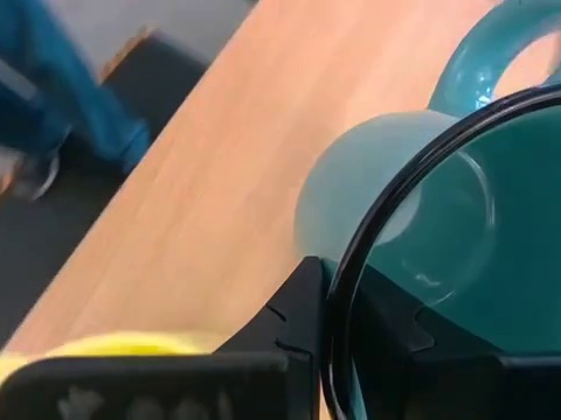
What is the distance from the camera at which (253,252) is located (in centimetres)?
21.0

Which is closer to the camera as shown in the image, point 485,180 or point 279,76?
point 485,180

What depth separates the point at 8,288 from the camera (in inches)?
46.38

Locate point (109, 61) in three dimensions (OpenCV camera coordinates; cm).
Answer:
(-59.0, -51.7, 134.7)

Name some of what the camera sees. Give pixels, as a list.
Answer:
- handle (541, 47)

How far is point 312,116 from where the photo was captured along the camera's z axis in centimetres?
23.6

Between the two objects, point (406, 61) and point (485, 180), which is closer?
point (485, 180)

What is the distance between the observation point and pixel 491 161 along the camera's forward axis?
0.125 meters

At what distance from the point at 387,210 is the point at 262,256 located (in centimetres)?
13.4

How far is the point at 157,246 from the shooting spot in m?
0.209

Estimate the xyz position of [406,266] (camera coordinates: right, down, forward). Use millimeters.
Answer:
(47, 21, 139)

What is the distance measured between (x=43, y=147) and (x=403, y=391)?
1374 millimetres

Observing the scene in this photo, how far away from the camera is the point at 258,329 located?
2.54 inches

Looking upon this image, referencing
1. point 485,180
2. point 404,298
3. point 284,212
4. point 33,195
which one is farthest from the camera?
point 33,195

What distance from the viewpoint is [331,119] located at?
23.7 cm

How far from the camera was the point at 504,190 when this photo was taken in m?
0.128

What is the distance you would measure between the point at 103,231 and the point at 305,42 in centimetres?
17.0

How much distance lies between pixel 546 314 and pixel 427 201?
54 millimetres
